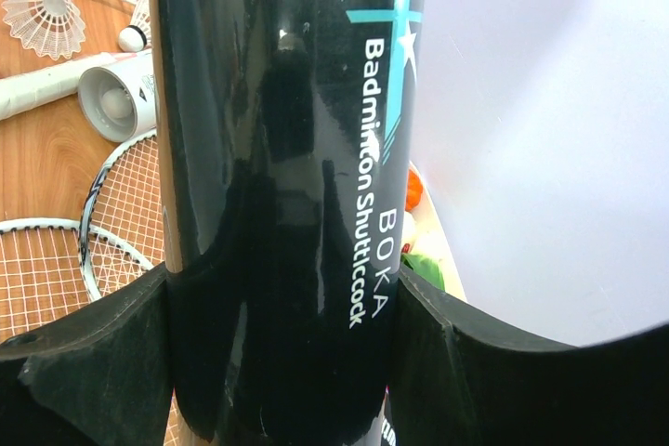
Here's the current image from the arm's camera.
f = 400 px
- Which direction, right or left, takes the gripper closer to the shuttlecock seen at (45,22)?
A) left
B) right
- A) left
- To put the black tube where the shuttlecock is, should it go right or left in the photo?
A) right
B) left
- B) left
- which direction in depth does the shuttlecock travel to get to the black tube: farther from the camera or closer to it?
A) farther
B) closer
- B) closer
